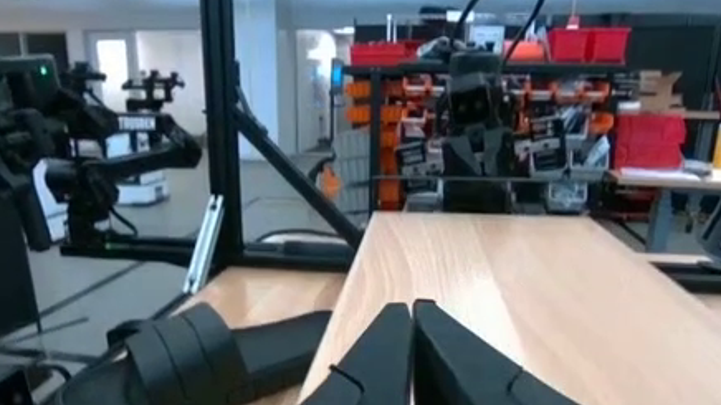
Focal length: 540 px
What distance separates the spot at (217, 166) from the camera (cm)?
The spot at (217, 166) sits about 75.5 cm away.
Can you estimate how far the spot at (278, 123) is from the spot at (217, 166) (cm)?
Around 431.9 cm.
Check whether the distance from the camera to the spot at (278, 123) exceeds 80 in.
Yep
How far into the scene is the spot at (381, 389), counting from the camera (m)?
0.067 m from the camera.
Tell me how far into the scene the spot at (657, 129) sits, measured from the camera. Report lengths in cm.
Roughly 222.3 cm from the viewpoint.
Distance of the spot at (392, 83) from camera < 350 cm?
Yep
